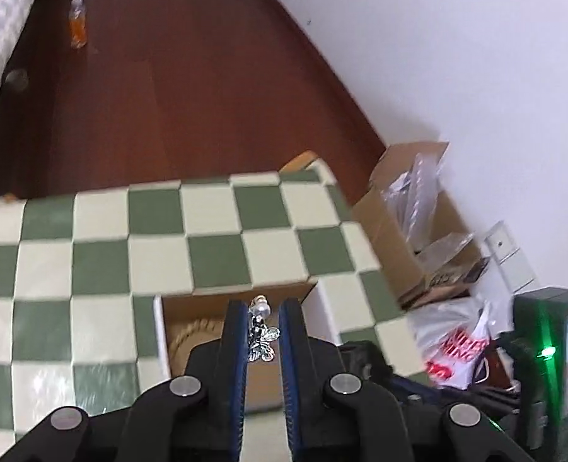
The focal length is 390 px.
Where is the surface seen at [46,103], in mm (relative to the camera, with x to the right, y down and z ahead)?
(-821, -435, 1103)

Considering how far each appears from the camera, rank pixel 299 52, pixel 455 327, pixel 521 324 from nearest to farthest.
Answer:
pixel 521 324 → pixel 455 327 → pixel 299 52

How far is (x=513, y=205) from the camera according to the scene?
0.86 m

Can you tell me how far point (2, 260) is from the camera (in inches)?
15.20

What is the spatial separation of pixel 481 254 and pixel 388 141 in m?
0.53

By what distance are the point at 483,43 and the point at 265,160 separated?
75.3cm

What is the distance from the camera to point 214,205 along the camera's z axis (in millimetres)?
525

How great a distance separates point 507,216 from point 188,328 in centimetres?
83.9

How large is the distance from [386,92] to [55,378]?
1.25 metres

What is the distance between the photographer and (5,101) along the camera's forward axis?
1054mm

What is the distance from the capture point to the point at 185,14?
1655mm

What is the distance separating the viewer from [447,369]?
2.701 feet

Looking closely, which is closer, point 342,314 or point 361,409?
point 361,409

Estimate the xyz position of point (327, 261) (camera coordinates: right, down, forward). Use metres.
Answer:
(0.059, 0.042, 0.524)

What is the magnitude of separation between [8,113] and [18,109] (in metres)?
0.04

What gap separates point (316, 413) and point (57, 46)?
5.705 feet

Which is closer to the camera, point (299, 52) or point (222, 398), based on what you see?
point (222, 398)

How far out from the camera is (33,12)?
139.1cm

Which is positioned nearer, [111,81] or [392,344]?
[392,344]

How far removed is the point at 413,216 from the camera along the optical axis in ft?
3.41

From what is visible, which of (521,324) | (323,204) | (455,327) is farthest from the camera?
(455,327)

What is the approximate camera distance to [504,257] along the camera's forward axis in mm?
902

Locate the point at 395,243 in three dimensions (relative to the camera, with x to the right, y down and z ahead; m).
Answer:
(0.275, 0.034, 0.927)
